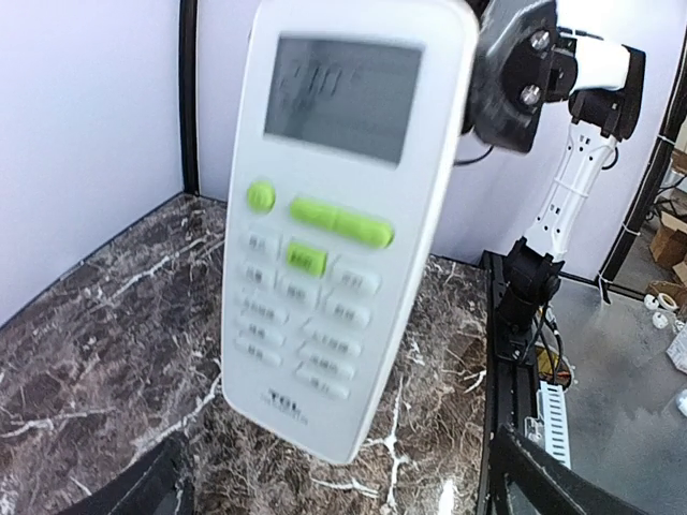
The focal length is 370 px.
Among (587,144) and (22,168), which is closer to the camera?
(587,144)

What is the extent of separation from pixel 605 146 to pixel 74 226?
0.861 metres

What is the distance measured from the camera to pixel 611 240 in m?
0.635

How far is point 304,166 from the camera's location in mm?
85

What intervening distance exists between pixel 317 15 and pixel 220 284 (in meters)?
0.541

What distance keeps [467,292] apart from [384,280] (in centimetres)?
58.5

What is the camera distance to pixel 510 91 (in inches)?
4.20

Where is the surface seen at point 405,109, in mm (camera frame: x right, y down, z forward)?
(15, -31, 71)

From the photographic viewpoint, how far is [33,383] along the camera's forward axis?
356 mm

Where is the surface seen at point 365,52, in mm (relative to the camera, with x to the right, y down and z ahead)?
(7, -44, 70)

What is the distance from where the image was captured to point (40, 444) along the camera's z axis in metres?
0.294

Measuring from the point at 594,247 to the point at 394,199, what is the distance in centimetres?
79.8

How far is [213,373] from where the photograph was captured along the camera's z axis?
0.432 metres

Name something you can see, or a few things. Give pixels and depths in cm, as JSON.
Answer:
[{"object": "remote control", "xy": [333, 215], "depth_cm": 8.4}]

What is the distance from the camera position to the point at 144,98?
0.657m

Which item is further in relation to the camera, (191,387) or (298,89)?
(191,387)

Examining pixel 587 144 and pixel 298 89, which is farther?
pixel 587 144

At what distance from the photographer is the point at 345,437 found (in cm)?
10.8
